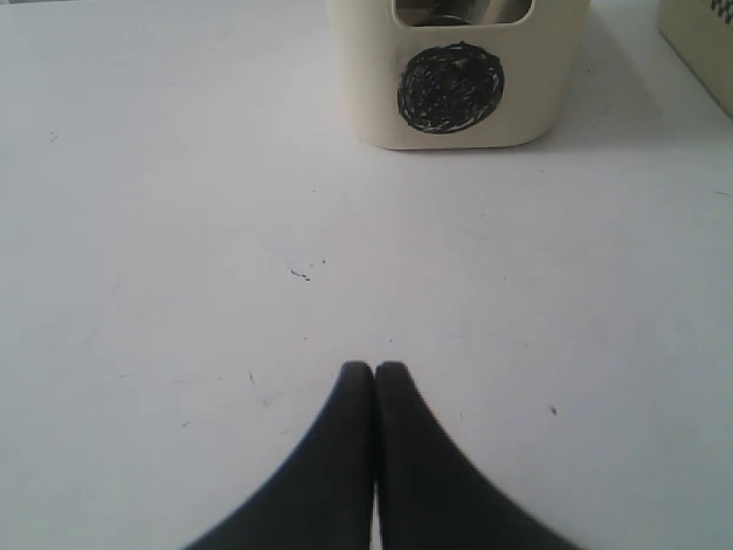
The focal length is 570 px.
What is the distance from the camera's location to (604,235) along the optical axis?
1.096ft

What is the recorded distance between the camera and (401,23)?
0.32 metres

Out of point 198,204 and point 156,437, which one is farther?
point 198,204

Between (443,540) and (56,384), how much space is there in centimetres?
26.1

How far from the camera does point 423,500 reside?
7.2 centimetres

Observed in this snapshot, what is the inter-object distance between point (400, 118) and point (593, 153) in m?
0.14

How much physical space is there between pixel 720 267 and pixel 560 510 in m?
0.17

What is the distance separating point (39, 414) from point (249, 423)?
0.10 metres

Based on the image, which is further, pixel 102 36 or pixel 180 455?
pixel 102 36

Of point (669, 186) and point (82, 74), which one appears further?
point (82, 74)

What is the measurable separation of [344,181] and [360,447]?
30.8 centimetres

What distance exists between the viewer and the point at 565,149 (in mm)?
398

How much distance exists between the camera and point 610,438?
24.4 centimetres

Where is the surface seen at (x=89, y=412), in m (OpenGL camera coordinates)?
(-0.123, -0.061, -0.262)

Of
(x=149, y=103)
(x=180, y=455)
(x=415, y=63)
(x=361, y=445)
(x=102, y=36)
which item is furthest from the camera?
(x=102, y=36)

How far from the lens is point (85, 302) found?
1.018 feet

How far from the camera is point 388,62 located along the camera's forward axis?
34.1cm

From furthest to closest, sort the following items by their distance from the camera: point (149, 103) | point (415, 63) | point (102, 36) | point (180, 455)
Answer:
point (102, 36) → point (149, 103) → point (415, 63) → point (180, 455)

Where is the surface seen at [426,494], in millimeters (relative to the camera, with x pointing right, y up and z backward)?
(7, -27, -73)

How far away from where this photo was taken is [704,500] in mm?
224

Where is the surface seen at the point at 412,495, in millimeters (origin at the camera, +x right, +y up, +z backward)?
(6, -27, -73)

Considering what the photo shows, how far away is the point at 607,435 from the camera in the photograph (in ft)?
0.80

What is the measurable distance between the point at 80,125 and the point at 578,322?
38.7 centimetres
